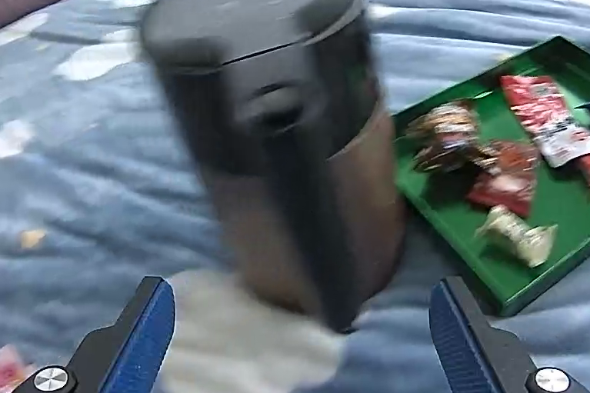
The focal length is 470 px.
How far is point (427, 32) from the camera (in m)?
0.60
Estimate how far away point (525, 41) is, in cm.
54.0
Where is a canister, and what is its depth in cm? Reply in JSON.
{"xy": [288, 137], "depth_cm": 16.2}
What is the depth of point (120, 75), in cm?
67.4
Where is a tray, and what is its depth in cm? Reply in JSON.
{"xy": [559, 267], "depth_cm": 30.4}
